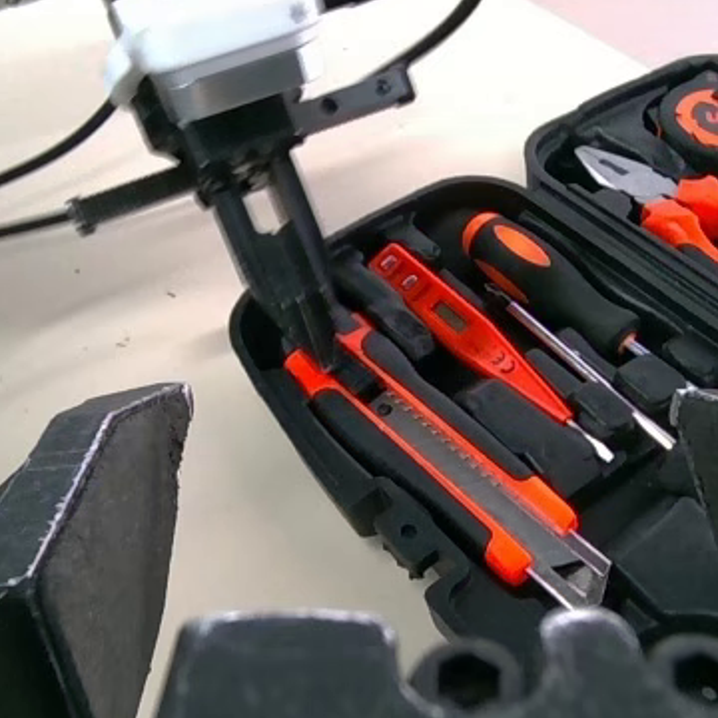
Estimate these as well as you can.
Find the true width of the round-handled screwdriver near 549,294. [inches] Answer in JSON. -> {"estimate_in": 0.9}
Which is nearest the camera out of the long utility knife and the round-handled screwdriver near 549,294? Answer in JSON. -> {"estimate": "long utility knife"}
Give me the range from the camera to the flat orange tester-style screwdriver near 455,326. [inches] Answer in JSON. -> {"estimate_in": 11.5}
